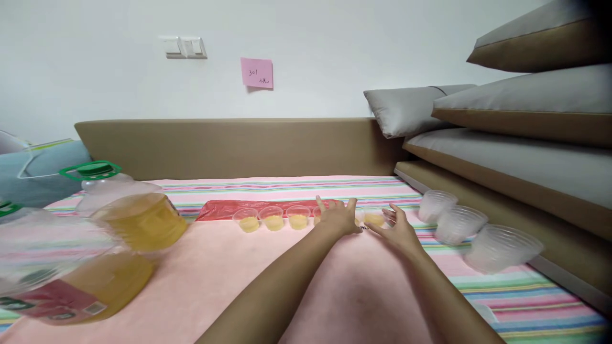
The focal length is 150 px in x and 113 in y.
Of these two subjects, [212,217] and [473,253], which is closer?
[473,253]

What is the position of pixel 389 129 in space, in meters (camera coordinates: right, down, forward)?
(0.332, -0.212, 0.565)

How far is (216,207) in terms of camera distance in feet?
1.735

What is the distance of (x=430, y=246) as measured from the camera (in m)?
0.400

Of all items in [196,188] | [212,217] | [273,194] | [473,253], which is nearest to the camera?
[473,253]

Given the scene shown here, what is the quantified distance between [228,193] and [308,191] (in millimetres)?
329

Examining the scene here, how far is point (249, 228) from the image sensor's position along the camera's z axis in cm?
44.4

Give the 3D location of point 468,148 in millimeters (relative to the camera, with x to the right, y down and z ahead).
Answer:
(496, -97, 450)

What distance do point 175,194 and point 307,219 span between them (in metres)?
0.562

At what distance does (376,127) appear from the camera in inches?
28.70

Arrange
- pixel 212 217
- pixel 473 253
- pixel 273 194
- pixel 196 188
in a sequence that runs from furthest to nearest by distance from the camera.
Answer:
pixel 196 188
pixel 273 194
pixel 212 217
pixel 473 253

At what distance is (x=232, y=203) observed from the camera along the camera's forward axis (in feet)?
1.798

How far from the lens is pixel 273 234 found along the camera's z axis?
433 millimetres

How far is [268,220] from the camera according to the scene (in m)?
0.464

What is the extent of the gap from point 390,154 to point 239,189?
30.17 inches

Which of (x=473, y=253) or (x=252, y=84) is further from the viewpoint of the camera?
(x=252, y=84)

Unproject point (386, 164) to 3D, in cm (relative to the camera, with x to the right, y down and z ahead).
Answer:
(45.4, -5.8, 80.2)

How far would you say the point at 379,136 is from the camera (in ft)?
2.433

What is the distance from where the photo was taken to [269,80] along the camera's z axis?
0.730 metres

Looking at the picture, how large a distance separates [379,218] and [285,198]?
12.72 inches

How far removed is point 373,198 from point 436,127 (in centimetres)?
39.9

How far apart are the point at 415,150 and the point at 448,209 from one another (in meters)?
0.324
